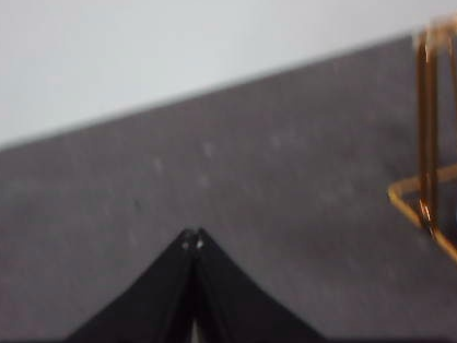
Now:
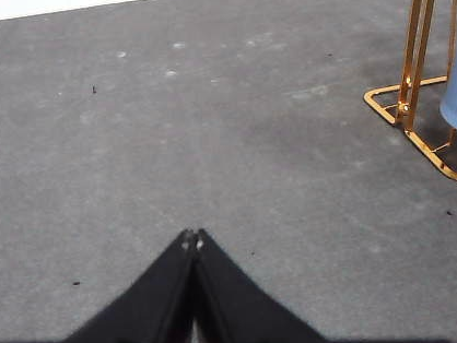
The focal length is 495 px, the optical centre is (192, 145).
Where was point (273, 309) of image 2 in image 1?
on the gripper
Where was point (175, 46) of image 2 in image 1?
[206, 152]
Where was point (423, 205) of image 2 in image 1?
[452, 309]
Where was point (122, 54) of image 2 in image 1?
[159, 164]
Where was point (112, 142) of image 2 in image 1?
hidden
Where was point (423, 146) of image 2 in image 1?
[448, 245]
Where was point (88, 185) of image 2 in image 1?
hidden
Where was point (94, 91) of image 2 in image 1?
[136, 205]
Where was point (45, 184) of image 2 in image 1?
hidden
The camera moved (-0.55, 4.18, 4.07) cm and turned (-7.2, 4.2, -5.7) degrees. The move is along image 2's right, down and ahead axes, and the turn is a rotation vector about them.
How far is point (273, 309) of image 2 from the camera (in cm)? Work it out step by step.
Match in image 1: it moves with the camera, so can't triangulate
Depth ≈ 8.8 cm
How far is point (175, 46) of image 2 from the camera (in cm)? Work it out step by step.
Match in image 1: (206, 152)
Lens distortion: small
With the camera's turn undone = (206, 152) rotated by (7.2, -4.2, 5.7) degrees = (172, 89)
Shift in y = 89 - 46 = 43 px
Pixels from centre = 89 - 145 = -56 px
Depth = (focal length × move down - pixels from centre × move ahead) / shift = (495 × 4.18 - (-56) × 4.07) / 43 = (2069.1 - (-227.92)) / 43 = 2297.02 / 43 = 53.4 cm
